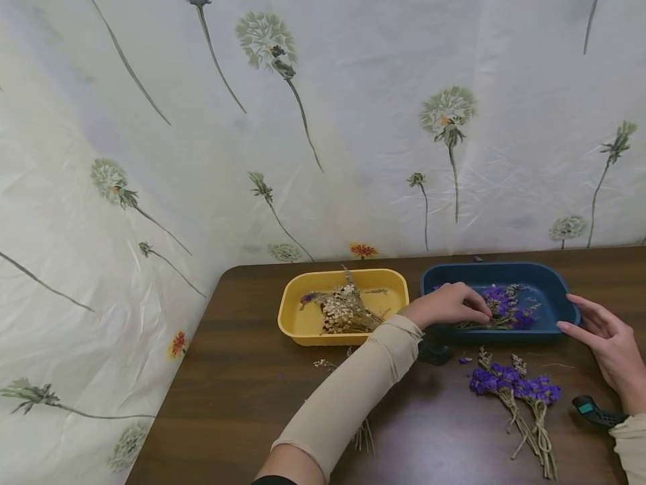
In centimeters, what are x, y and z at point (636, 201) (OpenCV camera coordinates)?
(58.3, -8.5, 59.4)

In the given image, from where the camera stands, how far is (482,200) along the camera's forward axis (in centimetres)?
60.7

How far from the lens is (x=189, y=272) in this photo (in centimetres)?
74.2

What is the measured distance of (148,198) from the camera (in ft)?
2.106

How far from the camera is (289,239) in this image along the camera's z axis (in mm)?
755

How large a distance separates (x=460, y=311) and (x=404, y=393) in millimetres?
180

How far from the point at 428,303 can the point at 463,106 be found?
32.9 centimetres

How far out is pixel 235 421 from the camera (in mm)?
568

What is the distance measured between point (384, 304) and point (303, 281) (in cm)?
17.6

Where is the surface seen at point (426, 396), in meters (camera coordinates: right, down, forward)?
(0.165, 0.272, 0.525)

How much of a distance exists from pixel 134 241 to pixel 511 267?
701 millimetres

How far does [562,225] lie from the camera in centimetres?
65.7

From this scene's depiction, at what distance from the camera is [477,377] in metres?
0.516

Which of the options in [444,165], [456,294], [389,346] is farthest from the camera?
[444,165]

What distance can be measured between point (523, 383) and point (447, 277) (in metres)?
0.261

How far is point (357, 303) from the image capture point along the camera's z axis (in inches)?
24.32

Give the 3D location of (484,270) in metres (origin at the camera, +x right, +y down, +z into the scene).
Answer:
(0.326, 0.063, 0.660)

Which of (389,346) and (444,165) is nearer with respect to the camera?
(389,346)

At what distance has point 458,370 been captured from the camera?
544 mm

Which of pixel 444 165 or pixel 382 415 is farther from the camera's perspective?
pixel 444 165

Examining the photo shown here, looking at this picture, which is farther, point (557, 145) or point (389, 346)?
point (557, 145)

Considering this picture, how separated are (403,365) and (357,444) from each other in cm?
16.2

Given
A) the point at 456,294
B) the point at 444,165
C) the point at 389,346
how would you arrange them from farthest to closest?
the point at 444,165, the point at 456,294, the point at 389,346
